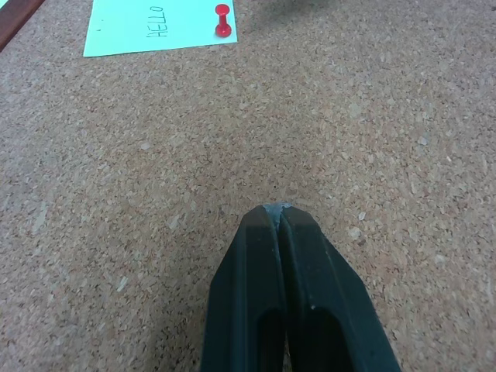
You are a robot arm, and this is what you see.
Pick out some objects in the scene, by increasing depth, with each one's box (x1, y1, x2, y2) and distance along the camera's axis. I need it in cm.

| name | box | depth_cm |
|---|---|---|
| red push pin | [215, 4, 232, 37] | 15.1 |
| green paper note | [84, 0, 237, 57] | 16.1 |

